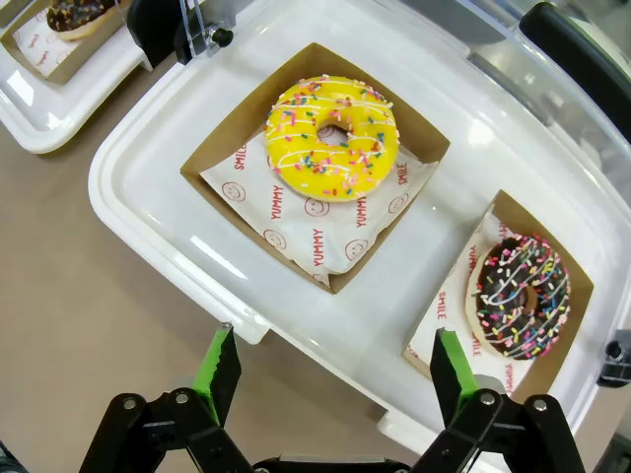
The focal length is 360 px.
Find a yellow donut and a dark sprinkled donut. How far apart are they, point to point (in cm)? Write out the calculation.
Yellow donut: at (325, 171), depth ~ 22.6 cm
Dark sprinkled donut: at (66, 15), depth ~ 22.7 cm
Offset across the image ~ 29.2 cm
Depth offset = 22.7 - 22.6 = 0.1 cm
Total distance = sqrt(offset across the image**2 + depth offset**2) = sqrt(29.2**2 + 0.1**2) = 29.2 cm
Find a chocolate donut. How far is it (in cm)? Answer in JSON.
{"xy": [520, 285], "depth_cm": 22.3}
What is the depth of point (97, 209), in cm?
21.7
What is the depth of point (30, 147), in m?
0.220
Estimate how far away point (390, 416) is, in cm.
22.0
